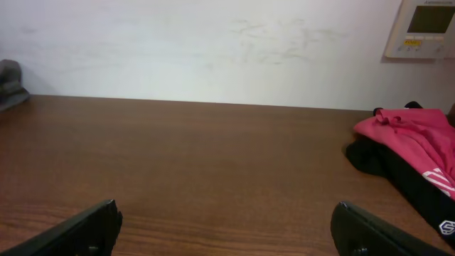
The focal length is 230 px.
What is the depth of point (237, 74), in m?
0.594
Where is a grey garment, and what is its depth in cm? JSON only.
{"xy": [15, 94], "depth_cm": 60.1}
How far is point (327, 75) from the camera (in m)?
0.581
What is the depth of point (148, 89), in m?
0.632
